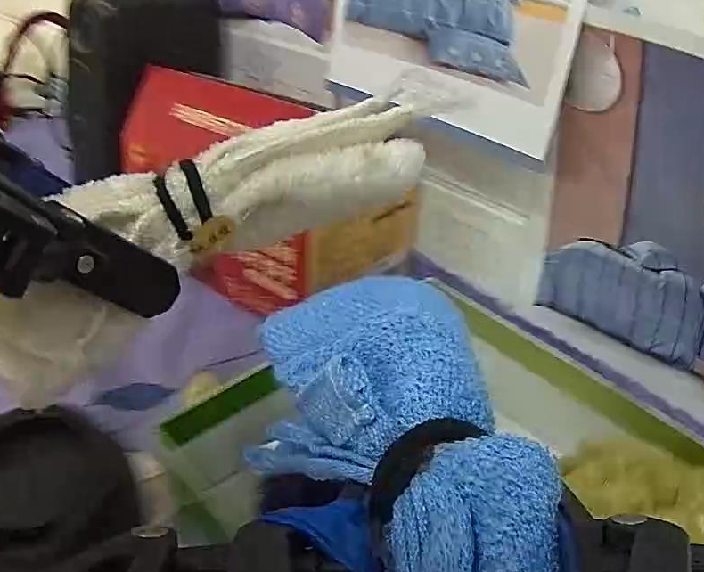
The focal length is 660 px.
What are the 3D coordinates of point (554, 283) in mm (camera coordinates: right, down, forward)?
(146, -2, 468)

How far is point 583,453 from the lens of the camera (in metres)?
0.282

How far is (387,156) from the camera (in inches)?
9.10

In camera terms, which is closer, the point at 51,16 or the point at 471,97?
the point at 471,97

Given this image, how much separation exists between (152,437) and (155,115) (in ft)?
0.882

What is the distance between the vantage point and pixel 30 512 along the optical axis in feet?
0.702

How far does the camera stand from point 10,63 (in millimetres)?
764

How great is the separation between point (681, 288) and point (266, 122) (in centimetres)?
30.1

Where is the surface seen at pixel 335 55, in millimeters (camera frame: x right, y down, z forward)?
(-17, -185, 515)

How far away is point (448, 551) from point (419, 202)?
1.455 feet

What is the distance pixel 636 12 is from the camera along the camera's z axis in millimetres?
347

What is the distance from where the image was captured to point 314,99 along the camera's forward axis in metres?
0.566

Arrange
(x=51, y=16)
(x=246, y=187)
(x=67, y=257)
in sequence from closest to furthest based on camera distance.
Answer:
(x=67, y=257) < (x=246, y=187) < (x=51, y=16)

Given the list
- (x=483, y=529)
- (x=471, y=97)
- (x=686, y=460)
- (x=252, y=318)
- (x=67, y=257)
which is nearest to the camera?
(x=483, y=529)

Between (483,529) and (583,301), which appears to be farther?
(583,301)

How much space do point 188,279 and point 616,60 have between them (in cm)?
37.4

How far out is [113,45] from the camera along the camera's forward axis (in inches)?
21.05

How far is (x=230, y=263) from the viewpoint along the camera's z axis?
0.509 m

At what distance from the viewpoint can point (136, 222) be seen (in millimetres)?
202

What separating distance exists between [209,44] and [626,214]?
41.9cm

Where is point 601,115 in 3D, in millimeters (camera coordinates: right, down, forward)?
(151, -108, 382)

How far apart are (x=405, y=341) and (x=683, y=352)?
1.064 ft
